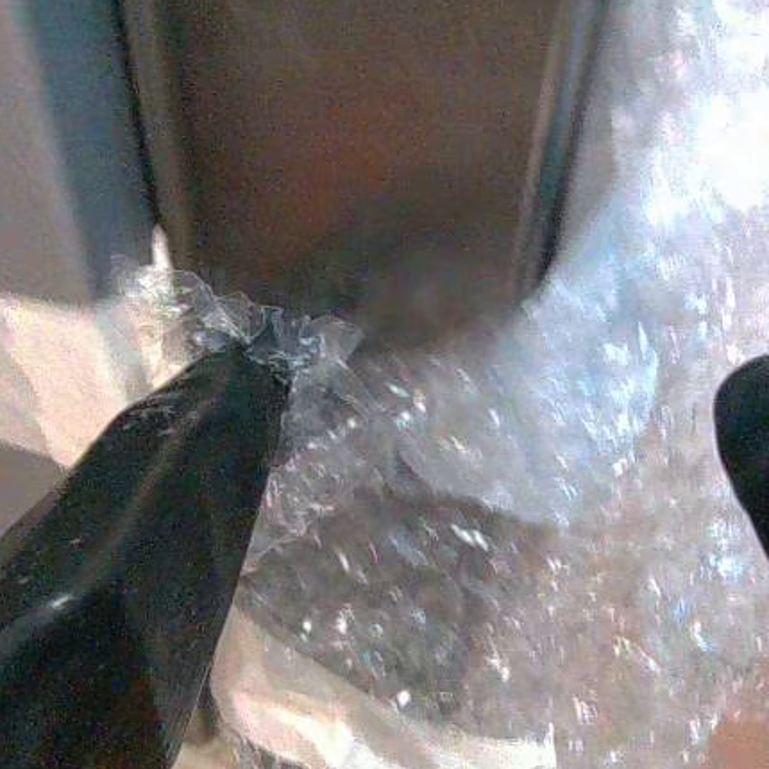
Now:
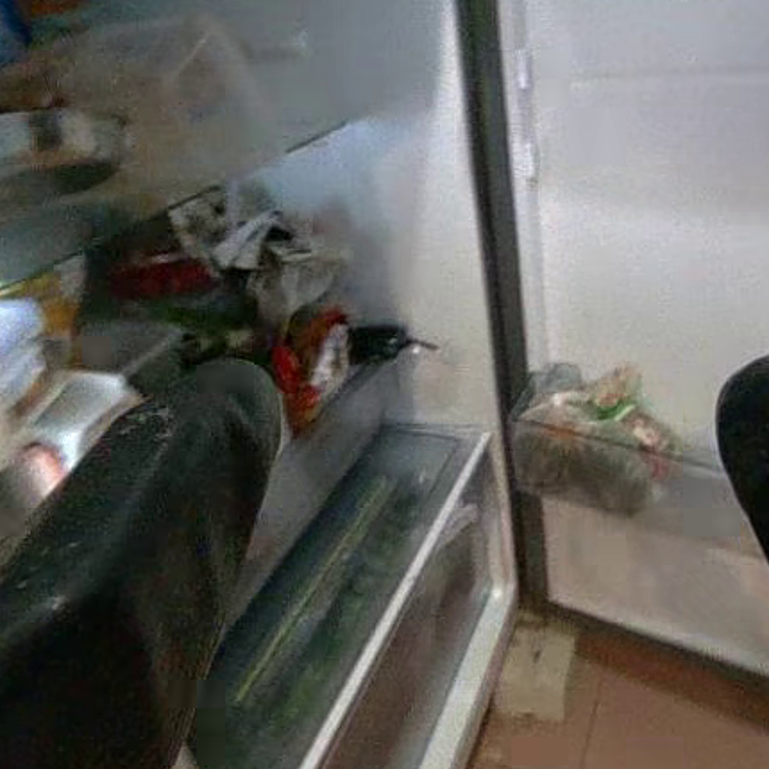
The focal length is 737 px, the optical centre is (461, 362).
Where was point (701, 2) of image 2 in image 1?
out of view
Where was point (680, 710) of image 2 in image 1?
hidden
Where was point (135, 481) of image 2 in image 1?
on the gripper
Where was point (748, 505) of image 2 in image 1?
on the gripper
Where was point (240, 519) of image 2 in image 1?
on the gripper
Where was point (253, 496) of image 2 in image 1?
on the gripper
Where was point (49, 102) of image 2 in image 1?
out of view
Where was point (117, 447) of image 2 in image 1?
on the gripper
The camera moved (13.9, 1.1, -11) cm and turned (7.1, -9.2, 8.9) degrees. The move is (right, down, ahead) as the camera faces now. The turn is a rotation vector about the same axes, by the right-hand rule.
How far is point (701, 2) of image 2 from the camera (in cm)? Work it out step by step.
Match in image 1: out of view, so can't triangulate
Estimated depth ≈ 54.2 cm
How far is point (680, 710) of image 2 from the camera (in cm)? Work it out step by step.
Match in image 1: hidden, so can't triangulate
Estimated depth ≈ 93.8 cm
